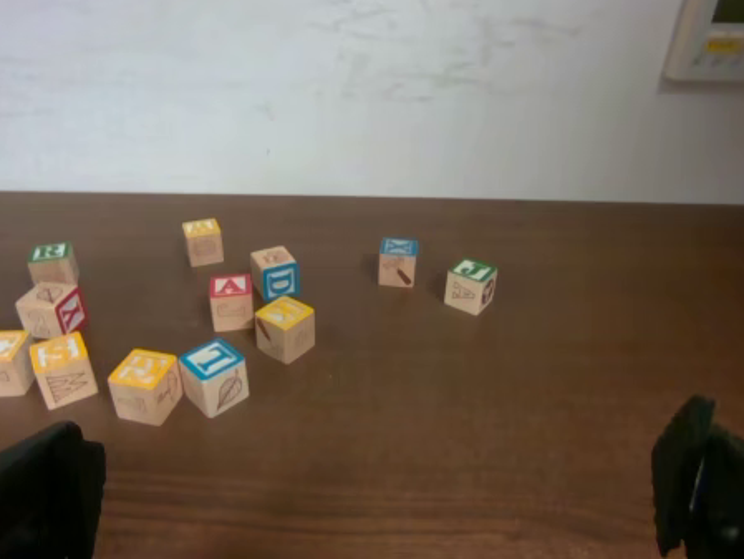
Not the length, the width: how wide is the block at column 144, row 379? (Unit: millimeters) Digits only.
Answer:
43
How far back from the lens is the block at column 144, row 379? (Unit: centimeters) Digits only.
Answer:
31.4
